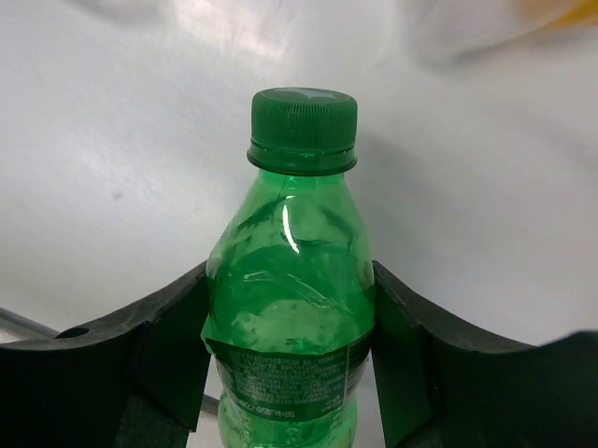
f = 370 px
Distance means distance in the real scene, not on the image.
So how far is pixel (572, 189) from pixel (142, 173)?
The distance is about 10 inches.
Tell me the distance from the viewpoint to pixel (212, 170).
Pixel (212, 170) sits about 8 inches away.
Is the green bottle nearer than 3 inches to the camera or not? (Y/N)
N
